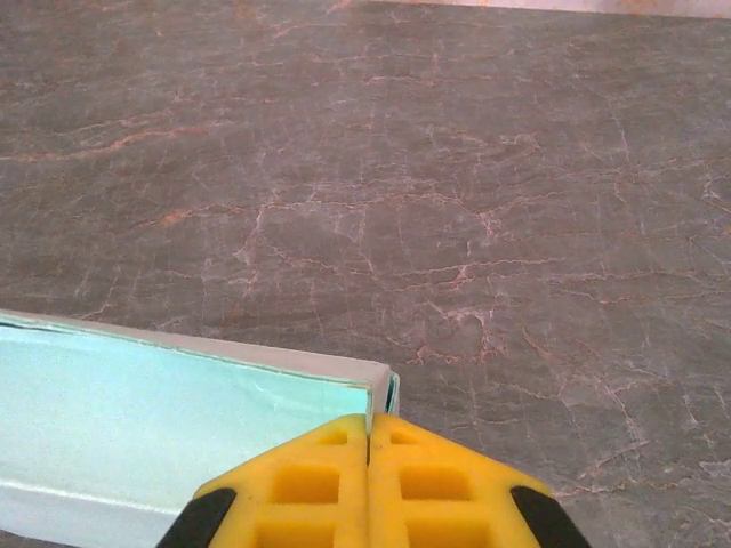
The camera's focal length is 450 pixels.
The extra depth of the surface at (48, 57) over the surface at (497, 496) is 401 mm.
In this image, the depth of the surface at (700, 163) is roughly 295 mm.
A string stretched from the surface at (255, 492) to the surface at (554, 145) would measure 318 mm.
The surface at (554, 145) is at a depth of 318 mm.
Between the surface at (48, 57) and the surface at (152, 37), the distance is 108 mm.
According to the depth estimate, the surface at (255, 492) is 63 mm from the camera.
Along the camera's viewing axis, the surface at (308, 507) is 59 mm out.
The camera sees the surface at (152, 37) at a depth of 471 mm.
